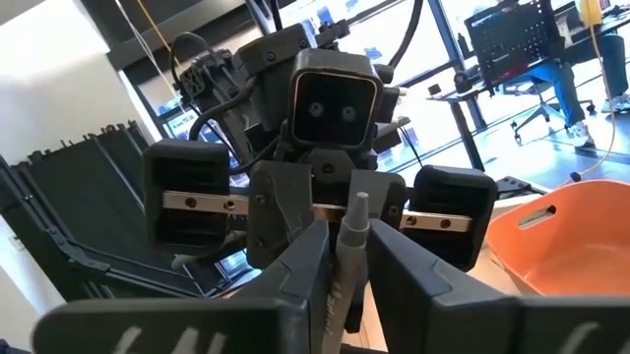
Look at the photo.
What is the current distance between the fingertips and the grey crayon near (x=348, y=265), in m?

About 0.016 m

